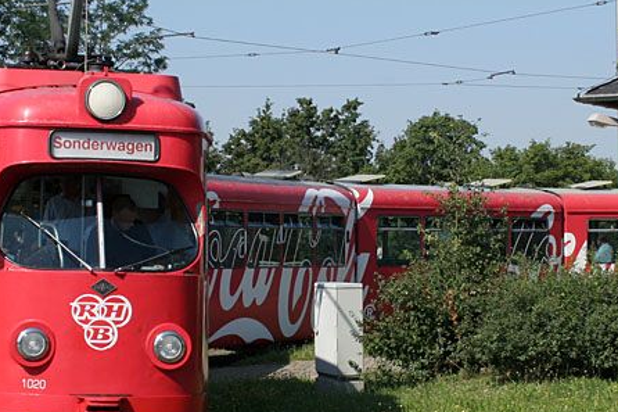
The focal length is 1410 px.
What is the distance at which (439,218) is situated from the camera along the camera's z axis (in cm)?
1776

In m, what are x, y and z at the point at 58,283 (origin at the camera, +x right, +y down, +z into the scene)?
(-1.89, 0.59, 10.65)

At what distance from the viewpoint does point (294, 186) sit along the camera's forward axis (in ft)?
79.6

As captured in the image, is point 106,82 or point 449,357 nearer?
point 106,82

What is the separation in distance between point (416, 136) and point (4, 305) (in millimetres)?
57345

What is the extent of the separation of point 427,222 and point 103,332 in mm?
15999

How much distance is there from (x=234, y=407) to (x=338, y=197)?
11.4 m

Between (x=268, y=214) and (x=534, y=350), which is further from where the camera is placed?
(x=268, y=214)

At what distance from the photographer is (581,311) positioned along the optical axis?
1557 centimetres

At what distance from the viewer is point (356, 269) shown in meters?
25.7

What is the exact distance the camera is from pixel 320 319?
15994 mm

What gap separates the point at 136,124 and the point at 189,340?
1728 millimetres

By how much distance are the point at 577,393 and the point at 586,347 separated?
3.52ft

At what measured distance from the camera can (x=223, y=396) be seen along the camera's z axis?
595 inches

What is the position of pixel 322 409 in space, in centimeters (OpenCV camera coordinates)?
(13, 200, 1386)

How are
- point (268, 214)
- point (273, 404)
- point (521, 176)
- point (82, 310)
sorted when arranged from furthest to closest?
point (521, 176) → point (268, 214) → point (273, 404) → point (82, 310)

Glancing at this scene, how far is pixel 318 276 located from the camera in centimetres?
2465

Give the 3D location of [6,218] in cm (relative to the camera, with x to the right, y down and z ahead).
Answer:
(-236, 10, 1094)

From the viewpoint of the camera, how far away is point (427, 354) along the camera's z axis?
642 inches

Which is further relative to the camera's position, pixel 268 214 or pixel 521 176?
pixel 521 176

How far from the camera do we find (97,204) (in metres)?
11.0

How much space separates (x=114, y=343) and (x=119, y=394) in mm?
386

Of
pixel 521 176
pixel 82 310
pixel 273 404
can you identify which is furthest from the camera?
pixel 521 176
